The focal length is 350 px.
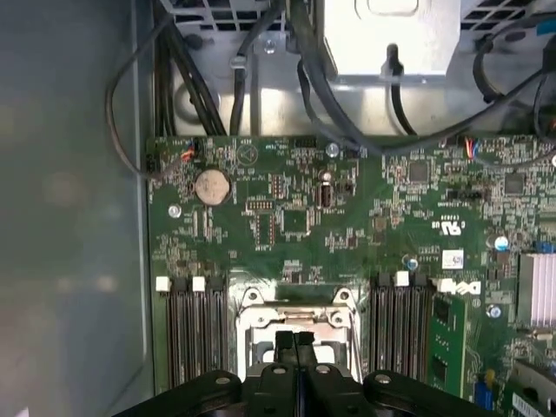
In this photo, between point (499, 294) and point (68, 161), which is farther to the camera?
point (499, 294)

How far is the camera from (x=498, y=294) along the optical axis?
21.0cm

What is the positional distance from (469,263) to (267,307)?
4.97 inches

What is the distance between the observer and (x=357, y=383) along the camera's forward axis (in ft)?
0.337

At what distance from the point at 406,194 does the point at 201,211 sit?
4.85 inches

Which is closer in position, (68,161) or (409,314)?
(68,161)

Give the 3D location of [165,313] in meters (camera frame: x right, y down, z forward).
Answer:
(-0.067, 0.061, 0.209)

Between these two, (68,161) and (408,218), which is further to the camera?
(408,218)

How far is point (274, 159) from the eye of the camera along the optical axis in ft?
0.672

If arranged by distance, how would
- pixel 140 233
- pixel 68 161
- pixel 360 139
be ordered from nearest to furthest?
pixel 68 161, pixel 360 139, pixel 140 233

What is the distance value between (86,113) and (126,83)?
0.046 metres

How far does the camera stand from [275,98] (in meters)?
0.216

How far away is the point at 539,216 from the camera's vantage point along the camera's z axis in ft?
0.678

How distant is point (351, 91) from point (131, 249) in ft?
0.529

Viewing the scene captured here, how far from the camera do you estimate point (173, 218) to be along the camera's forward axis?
8.16 inches

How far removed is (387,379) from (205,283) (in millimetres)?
116

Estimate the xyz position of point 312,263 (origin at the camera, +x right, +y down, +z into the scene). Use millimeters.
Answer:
(22, 31, 209)

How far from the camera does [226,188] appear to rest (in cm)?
20.0

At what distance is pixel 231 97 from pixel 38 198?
135mm

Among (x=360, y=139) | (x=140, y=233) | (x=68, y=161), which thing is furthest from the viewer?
(x=140, y=233)

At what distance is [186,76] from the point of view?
208mm

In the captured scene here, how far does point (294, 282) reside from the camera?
0.688 ft

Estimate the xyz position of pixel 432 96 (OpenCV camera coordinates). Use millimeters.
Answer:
(98, -73, 215)
